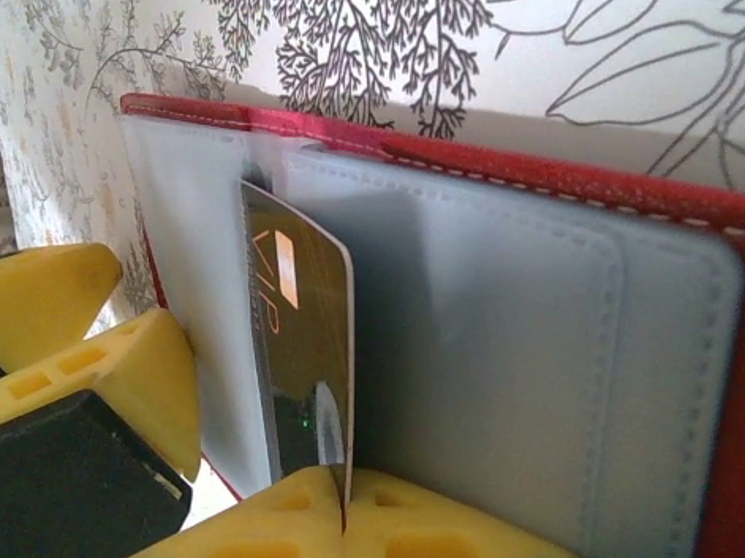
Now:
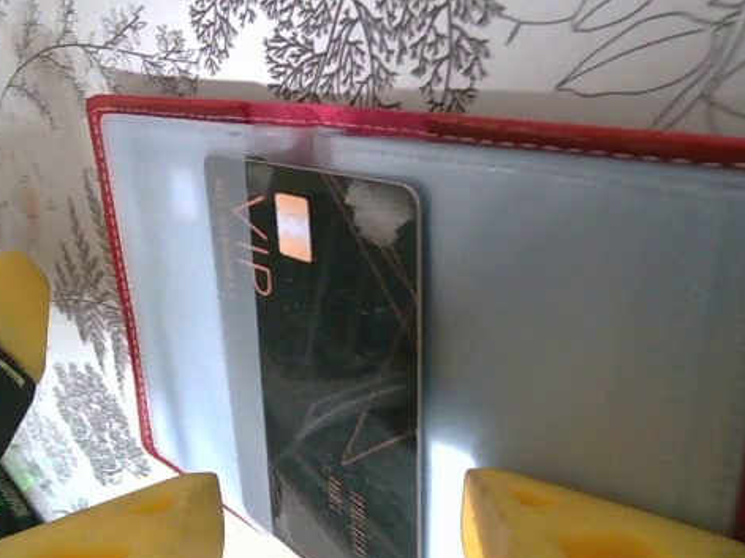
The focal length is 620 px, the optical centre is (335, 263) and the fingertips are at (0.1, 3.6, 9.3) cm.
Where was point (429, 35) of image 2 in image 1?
[419, 46]
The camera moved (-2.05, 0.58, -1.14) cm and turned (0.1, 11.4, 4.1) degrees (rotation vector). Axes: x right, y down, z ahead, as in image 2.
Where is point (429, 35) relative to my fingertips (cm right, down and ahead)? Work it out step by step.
In image 1: (419, 46)
Lens distortion: small
With the camera's turn undone = (419, 46) rotated by (-0.1, -11.4, -4.1) degrees = (280, 47)
Disparity in x = 280 - 429 = -149 px
Pixels from centre = 280 - 335 = -55 px
Depth = (focal length * move right - pixels from centre * move ahead) / disparity = (620 * (-2.05) - (-55) * (-1.14)) / (-149) = (-1271 - 62.7) / (-149) = -1333.7 / (-149) = 9.0 cm
Right of the camera = (x - centre x) * depth / focal length = (429 - 335) * 9.0 / 620 = 1.4 cm
Down from the camera = (y - centre y) * depth / focal length = (35 - 263) * 9.0 / 620 = -3.3 cm
Offset = (right, down, depth) - fingertips = (1.4, -3.3, 9.0) - (0.1, 3.6, 9.3) = (1.3, -6.9, -0.3) cm
Between the fingers? no
